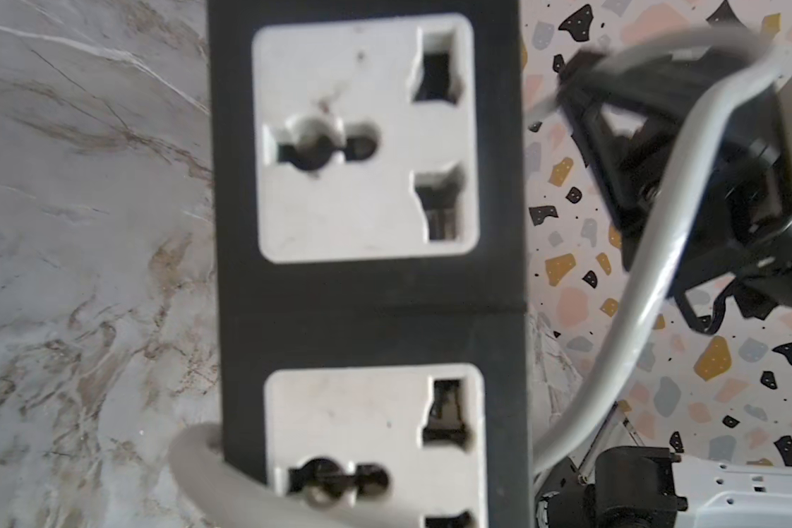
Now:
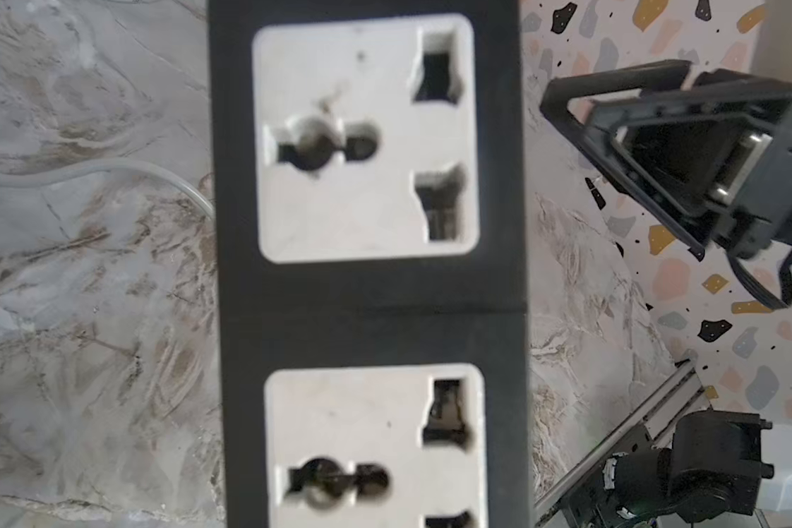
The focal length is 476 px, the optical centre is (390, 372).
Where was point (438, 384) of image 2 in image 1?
moved
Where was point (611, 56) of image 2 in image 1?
hidden
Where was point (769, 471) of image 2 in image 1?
[683, 503]
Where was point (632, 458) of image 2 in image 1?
[562, 497]
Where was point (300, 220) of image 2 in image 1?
moved
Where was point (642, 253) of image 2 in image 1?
[542, 286]
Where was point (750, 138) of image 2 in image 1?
moved
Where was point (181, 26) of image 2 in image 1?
[32, 148]
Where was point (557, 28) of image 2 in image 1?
hidden
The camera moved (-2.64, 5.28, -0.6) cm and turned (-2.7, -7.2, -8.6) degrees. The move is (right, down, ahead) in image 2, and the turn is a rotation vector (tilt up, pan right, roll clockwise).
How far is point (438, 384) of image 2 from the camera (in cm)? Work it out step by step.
Match in image 1: it moved, so can't triangulate
Depth by eye ~ 6.8 cm
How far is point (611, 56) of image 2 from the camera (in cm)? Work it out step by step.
Match in image 1: hidden, so can't triangulate
Depth by eye ~ 69.2 cm
